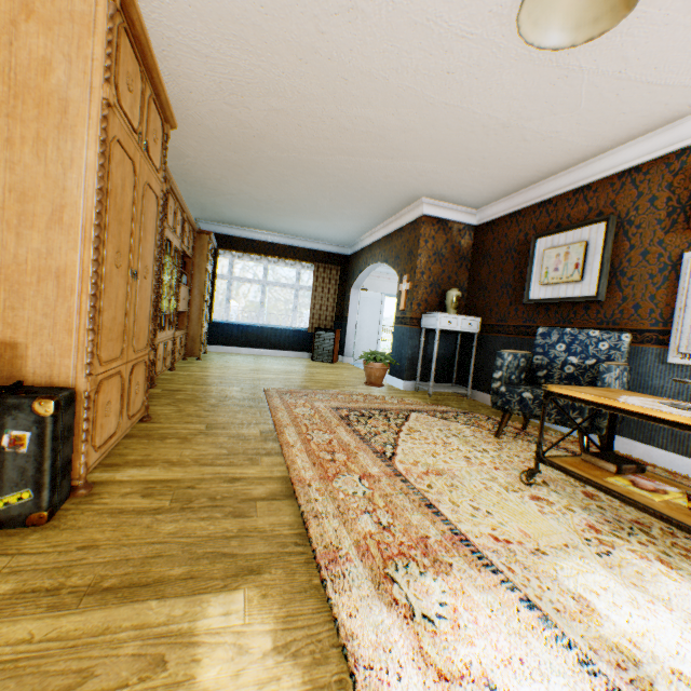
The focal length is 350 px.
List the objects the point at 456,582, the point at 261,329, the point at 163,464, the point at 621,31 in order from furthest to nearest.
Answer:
the point at 261,329
the point at 621,31
the point at 163,464
the point at 456,582

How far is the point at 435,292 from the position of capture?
6.02 m

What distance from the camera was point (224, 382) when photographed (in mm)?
5027

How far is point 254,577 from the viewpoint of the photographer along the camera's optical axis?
1336 mm

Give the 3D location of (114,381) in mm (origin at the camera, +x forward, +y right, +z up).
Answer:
(2164, -1444, -227)

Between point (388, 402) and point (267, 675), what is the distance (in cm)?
388

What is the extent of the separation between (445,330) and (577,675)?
5.38 meters

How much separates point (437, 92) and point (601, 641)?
386cm

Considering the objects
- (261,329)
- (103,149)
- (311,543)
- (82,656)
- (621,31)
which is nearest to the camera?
(82,656)

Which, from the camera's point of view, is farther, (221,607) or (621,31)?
(621,31)

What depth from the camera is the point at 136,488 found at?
74.4 inches

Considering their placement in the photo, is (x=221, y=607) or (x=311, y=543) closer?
(x=221, y=607)

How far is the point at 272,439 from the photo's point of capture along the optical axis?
287cm

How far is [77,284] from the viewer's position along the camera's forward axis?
1.68 metres

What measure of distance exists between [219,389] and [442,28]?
4255 mm

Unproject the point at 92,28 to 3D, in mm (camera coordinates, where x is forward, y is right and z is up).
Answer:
(1617, -1185, 1483)

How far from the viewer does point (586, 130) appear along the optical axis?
3471mm

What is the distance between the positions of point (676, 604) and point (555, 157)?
14.2 ft

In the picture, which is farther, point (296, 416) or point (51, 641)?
point (296, 416)

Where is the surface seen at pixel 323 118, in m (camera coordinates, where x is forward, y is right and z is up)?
(3.73, -0.24, 2.45)

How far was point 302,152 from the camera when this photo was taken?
179 inches

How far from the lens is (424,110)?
343 centimetres

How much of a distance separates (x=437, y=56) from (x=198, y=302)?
18.8 ft
